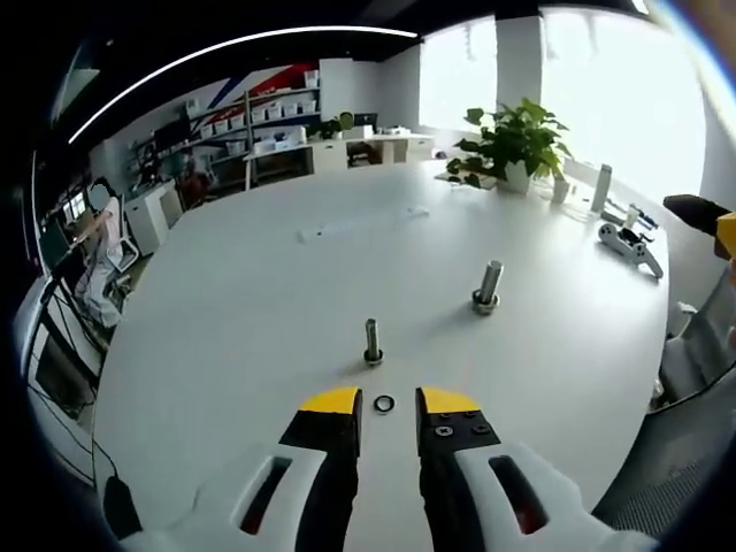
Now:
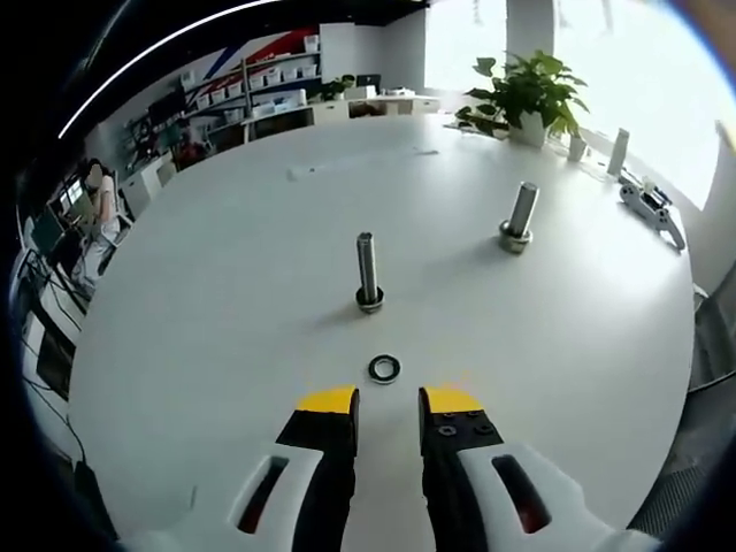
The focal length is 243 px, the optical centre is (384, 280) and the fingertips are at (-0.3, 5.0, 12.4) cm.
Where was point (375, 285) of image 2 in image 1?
[377, 349]
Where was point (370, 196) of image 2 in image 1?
[370, 264]
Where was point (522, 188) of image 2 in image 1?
[488, 267]
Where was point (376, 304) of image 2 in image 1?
[378, 360]
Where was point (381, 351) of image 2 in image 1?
[382, 392]
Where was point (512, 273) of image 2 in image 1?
[483, 331]
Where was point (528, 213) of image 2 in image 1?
[494, 284]
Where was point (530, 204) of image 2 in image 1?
[496, 277]
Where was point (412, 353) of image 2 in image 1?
[407, 390]
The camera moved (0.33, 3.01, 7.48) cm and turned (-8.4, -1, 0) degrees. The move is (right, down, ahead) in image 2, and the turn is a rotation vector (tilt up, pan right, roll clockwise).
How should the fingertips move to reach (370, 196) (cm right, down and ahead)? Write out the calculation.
Match in image 1: (370, 264)
Lens distortion: too large to triangulate
Depth by eye ≈ 30.6 cm
Right of the camera ≈ -1.8 cm
Down from the camera ≈ -11.0 cm
Offset = (right, down, depth) − fingertips = (-1.8, -11.0, 30.6) − (-0.3, 5.0, 12.4) = (-1.5, -16.0, 18.2) cm
Is that point where the fingertips would close? no
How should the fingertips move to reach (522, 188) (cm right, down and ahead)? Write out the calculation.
Match in image 1: (488, 267)
Lens distortion: too large to triangulate
Depth by eye ≈ 18.7 cm
Right of the camera ≈ 12.8 cm
Down from the camera ≈ -8.5 cm
Offset = (right, down, depth) − fingertips = (12.8, -8.5, 18.7) − (-0.3, 5.0, 12.4) = (13.1, -13.5, 6.3) cm
Is that point where the fingertips would close? no
